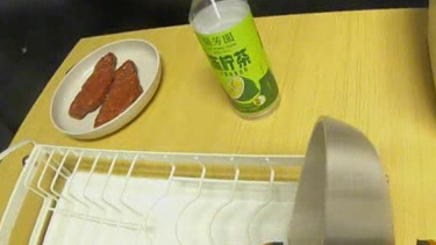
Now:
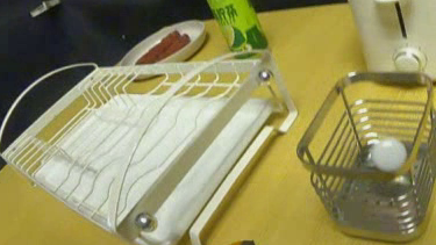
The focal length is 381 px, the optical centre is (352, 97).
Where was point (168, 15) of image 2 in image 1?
[83, 23]
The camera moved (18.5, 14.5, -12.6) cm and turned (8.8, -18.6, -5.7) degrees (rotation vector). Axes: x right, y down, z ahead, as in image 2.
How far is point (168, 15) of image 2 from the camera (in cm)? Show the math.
In image 1: (83, 23)
Lens distortion: too large to triangulate
Depth ~ 92.4 cm
